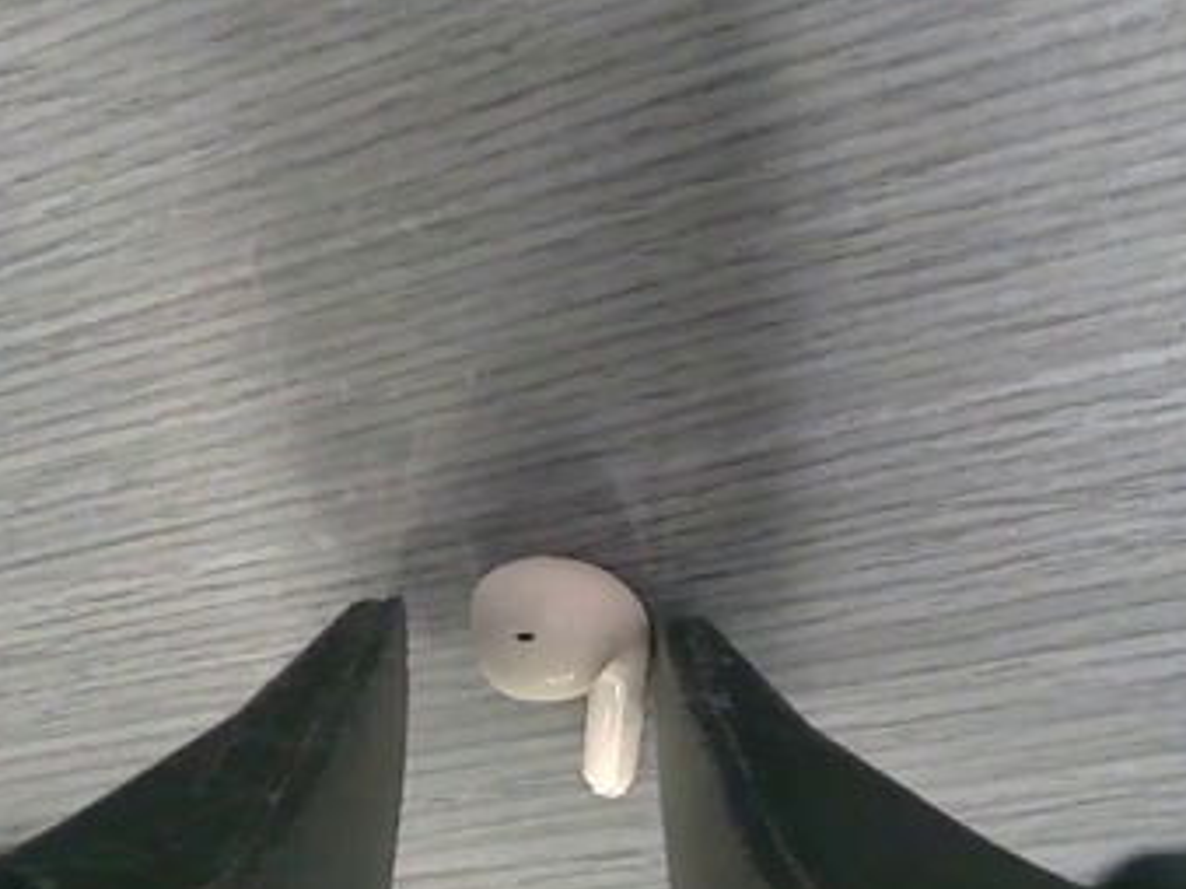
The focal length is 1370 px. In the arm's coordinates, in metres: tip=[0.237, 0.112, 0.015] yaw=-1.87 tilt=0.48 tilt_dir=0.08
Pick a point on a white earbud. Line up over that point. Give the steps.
White earbud: pixel (558, 628)
Spot straight below the gripper: (525, 653)
Offset right in the image: about 0.004 m
Offset up in the image: about 0.005 m
Image right, in the arm's axes = (cos(yaw), sin(yaw)) = (cos(-1.87), sin(-1.87)) = (-0.295, -0.956)
Image up, in the arm's axes = (-sin(yaw), cos(yaw)) = (0.956, -0.295)
Move = offset right * image right + offset up * image up = 0.004 * (-0.295, -0.956) + 0.005 * (0.956, -0.295) = (0.004, -0.005) m
New position = tip + move = (0.237, 0.112) + (0.004, -0.005) = (0.241, 0.107) m
Distance to move = sqrt(0.004^2 + (-0.005)^2) = 0.006 m
Already lined up (within 0.02 m)? 0.006 < 0.02, so yes
